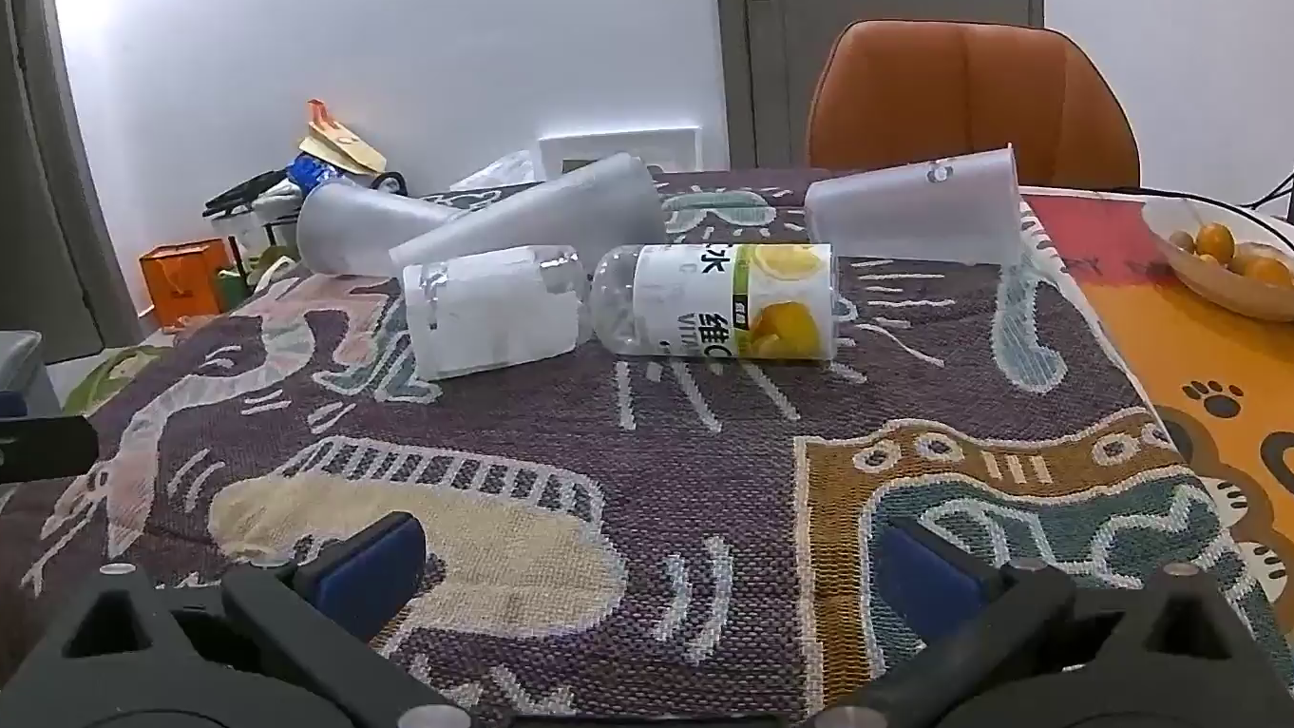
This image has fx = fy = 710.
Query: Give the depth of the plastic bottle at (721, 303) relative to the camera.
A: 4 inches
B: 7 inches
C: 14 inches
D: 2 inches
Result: C
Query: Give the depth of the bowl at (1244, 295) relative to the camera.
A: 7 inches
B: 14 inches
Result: B
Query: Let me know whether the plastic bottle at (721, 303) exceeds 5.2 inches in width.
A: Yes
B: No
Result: B
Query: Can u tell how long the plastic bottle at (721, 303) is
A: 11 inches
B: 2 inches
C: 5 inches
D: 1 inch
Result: C
